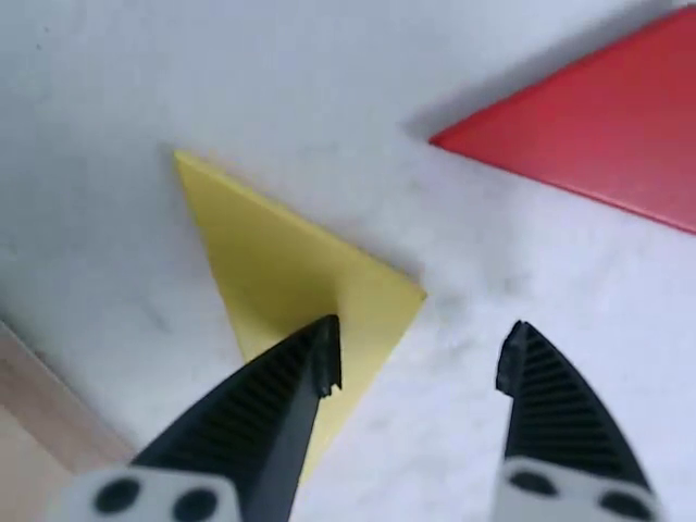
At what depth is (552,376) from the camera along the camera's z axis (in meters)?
0.102

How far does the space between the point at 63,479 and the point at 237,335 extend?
6.5 centimetres

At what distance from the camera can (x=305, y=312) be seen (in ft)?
0.418

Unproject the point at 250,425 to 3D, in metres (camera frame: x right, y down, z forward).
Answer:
(-0.020, 0.030, 0.091)

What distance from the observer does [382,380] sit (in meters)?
0.136

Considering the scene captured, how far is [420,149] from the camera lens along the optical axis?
0.118 meters

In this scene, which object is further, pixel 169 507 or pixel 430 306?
pixel 430 306

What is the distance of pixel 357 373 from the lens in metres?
0.134

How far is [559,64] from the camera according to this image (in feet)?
0.380

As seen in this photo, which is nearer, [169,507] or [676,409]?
[169,507]

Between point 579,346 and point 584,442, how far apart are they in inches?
2.34

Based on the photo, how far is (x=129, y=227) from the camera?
117 mm

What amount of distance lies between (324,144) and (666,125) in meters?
0.081

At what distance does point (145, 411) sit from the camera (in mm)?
132

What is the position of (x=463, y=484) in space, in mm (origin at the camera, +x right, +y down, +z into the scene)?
(31, 68, 150)

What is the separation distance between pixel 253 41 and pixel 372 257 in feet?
0.185

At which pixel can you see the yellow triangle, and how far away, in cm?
[295, 271], 12.3 cm
